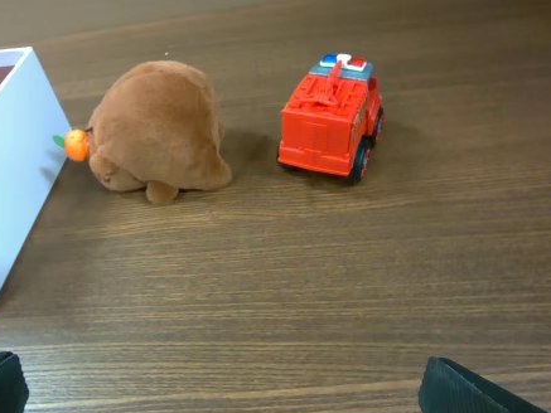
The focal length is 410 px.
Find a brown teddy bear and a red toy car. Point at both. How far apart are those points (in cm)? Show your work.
Brown teddy bear: pixel (148, 144), depth ≈ 27.5 cm
Red toy car: pixel (333, 118), depth ≈ 25.2 cm
Offset across the image ≈ 11.9 cm
Depth offset = 27.5 - 25.2 = 2.3 cm
Distance = √(offset across the image² + depth offset²) = √(11.9² + 2.3²) = 12.1 cm
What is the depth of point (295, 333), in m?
0.234
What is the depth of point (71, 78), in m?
0.476
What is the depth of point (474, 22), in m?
0.442
